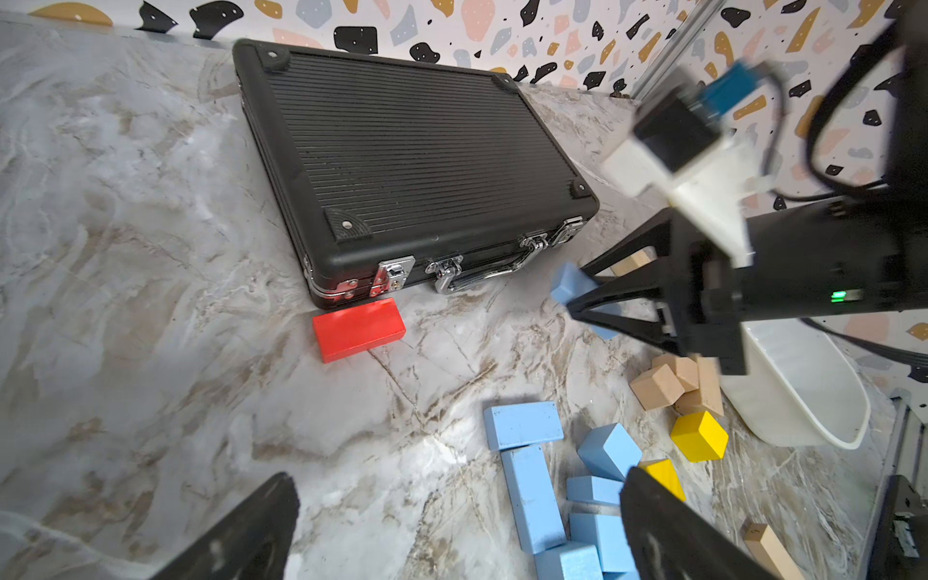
- the ribbed black case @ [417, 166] above/below tool axis (wrist cam) (centimeters; use signs: + is down): -6.0
- the ribbed black case forward distance from tips along the tool axis (centimeters): 21.9
- the ribbed black case sideways distance from gripper (centimeters; use signs: + is left): +3.4
